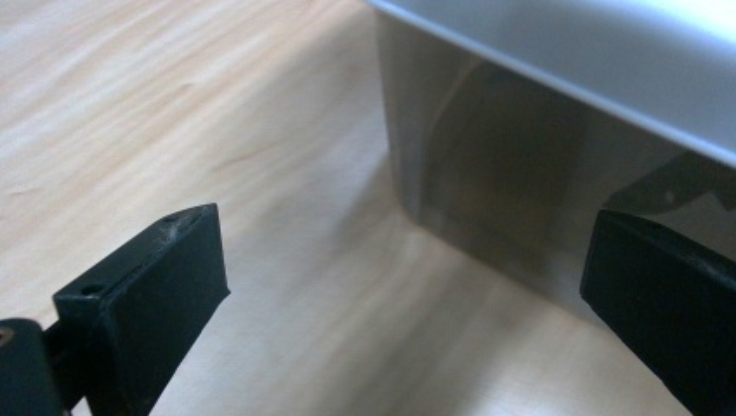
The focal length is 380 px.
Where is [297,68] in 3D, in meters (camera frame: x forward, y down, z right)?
(0.218, -0.081, -0.040)

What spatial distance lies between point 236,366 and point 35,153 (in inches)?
6.29

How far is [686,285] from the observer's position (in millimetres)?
65

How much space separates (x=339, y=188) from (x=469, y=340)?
8.9 cm

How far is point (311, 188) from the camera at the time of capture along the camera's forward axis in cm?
18.3

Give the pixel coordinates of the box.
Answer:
(512, 174)

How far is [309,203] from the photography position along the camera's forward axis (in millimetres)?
179

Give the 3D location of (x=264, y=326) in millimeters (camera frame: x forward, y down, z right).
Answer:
(155, 49, -42)

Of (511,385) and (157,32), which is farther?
(157,32)

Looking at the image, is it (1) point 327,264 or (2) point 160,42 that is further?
(2) point 160,42

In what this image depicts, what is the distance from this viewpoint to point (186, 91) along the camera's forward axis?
212 millimetres

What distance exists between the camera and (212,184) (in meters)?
0.185

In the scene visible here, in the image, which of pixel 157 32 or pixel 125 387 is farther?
pixel 157 32

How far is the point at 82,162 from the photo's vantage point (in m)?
0.192

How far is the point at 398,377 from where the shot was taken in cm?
14.6

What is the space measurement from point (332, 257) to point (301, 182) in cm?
4.2

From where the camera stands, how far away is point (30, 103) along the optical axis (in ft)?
0.691

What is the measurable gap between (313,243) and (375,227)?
0.029m
